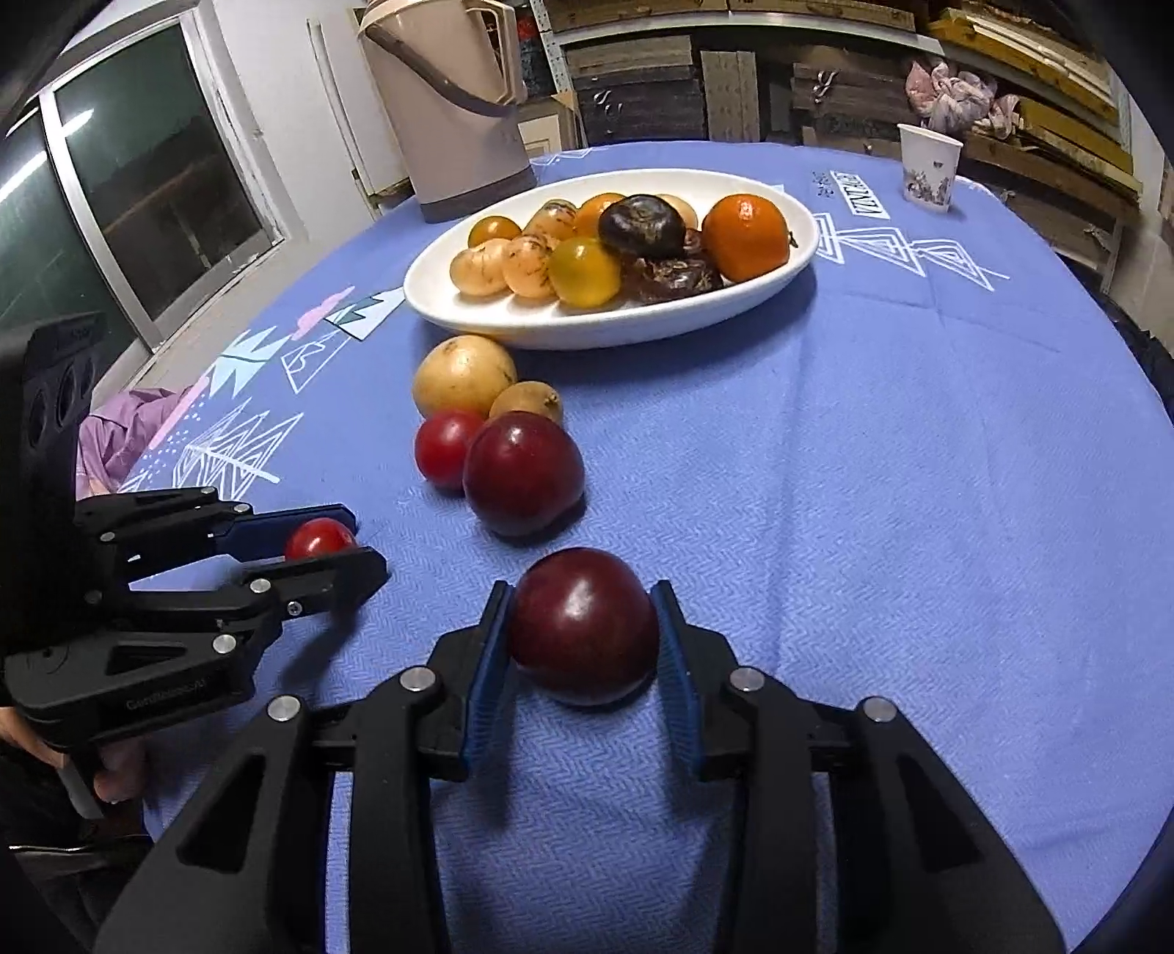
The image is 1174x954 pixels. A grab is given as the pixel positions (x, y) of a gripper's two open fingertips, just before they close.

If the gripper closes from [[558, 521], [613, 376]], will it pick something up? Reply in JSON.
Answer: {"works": false, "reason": "finger_hits_object"}

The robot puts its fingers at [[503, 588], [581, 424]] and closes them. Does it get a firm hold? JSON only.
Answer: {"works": true}

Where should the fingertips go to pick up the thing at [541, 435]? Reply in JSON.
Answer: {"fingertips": [[451, 535], [611, 454]]}

